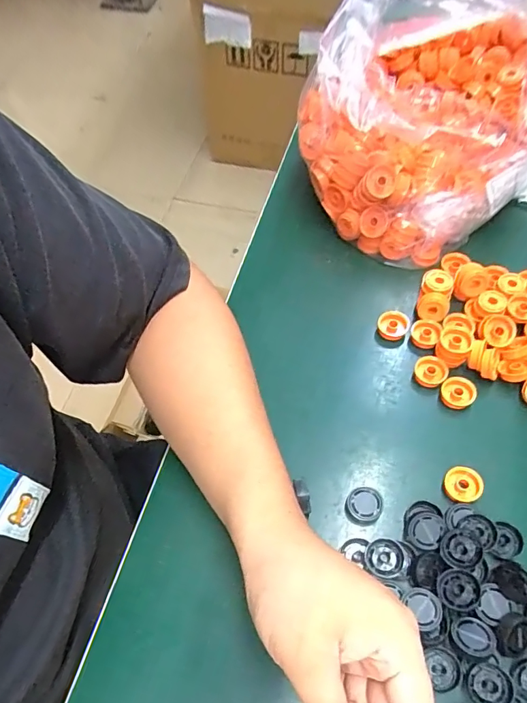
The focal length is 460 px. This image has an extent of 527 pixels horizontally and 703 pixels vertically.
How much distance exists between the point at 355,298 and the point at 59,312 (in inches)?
10.68

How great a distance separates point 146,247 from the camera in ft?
1.095

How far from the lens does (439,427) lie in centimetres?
35.9

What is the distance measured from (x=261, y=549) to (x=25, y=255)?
188 mm

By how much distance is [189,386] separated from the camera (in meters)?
0.310

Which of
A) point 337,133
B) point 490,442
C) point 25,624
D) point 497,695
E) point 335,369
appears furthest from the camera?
point 337,133

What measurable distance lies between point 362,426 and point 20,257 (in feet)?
0.850

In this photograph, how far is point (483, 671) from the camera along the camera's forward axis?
24.8 cm

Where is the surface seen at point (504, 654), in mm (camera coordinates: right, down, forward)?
(147, 184, 254)

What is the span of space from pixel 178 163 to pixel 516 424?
1.990 m

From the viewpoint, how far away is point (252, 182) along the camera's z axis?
1740 mm

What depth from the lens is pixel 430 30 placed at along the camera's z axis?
500 millimetres

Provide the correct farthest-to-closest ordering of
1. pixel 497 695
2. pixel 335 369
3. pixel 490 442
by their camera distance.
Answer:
pixel 335 369 → pixel 490 442 → pixel 497 695

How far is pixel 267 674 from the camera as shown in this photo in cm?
26.0

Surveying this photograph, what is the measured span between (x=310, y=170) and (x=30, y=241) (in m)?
0.311

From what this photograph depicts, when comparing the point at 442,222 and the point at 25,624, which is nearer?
the point at 25,624

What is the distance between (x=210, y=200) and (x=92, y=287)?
5.294ft

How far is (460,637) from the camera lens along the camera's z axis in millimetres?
253

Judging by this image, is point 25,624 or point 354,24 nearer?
point 25,624

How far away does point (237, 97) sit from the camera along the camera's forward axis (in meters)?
1.753

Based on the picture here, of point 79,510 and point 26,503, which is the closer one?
point 26,503

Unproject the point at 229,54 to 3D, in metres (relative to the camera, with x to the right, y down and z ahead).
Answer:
(-0.112, -0.939, 1.685)

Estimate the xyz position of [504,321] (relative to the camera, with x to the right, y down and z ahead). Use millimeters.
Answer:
(195, -20, 381)
